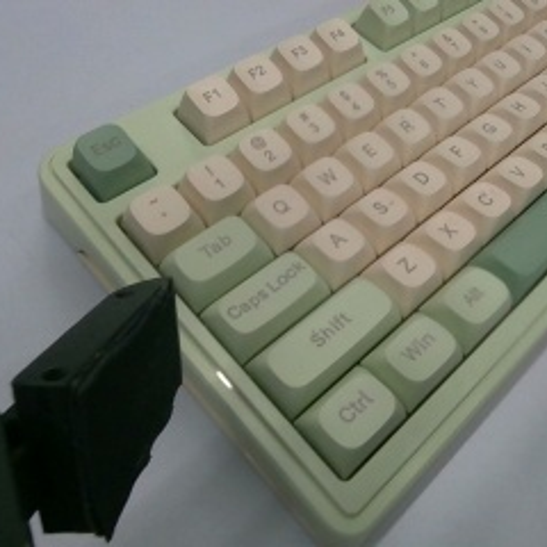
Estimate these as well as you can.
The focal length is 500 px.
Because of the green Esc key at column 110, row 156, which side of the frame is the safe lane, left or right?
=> right
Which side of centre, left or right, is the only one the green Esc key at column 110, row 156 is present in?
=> left
